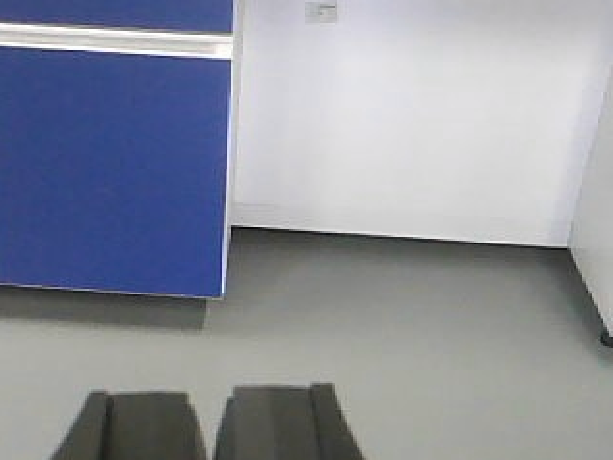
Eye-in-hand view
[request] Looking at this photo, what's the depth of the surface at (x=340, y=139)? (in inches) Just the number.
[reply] 70
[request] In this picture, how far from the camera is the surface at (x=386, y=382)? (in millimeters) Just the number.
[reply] 1541
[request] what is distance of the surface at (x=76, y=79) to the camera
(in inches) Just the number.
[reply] 54
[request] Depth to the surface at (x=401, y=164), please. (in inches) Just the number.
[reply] 71
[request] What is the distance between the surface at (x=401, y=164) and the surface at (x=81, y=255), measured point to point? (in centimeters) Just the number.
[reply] 64
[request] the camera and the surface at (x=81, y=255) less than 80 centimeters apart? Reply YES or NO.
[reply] NO
